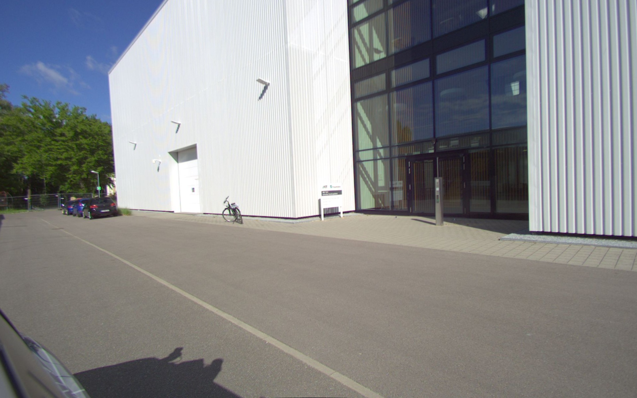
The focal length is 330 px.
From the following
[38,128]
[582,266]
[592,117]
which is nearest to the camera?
[582,266]

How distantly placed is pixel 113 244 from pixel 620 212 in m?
13.3

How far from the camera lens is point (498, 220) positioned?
10911 mm

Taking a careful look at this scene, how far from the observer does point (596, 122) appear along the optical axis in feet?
21.9

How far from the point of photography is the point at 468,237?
7946mm

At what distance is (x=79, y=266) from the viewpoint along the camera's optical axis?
7249 mm

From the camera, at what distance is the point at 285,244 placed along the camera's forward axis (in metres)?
8.65

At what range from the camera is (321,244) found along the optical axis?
8415mm

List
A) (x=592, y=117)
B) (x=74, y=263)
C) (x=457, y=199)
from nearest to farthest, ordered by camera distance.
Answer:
(x=592, y=117)
(x=74, y=263)
(x=457, y=199)

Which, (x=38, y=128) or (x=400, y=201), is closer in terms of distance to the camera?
(x=400, y=201)

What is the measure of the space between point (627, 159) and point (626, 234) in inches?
56.8

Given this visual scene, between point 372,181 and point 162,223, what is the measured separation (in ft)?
36.4

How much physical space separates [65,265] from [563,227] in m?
11.0

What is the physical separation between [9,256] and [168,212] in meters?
16.1

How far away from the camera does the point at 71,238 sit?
13.2 m

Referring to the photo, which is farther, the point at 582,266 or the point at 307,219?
the point at 307,219

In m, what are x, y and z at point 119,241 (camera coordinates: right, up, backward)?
(-6.53, -1.44, -11.17)

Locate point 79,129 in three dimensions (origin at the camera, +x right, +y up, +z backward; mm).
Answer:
(-32957, 9386, -46615)

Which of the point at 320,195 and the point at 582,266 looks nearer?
the point at 582,266

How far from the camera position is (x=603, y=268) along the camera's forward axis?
494cm

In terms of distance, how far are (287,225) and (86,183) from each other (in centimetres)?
5016

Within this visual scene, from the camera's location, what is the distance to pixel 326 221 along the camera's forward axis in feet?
43.6

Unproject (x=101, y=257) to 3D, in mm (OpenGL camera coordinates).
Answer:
(-5389, -1465, -8414)
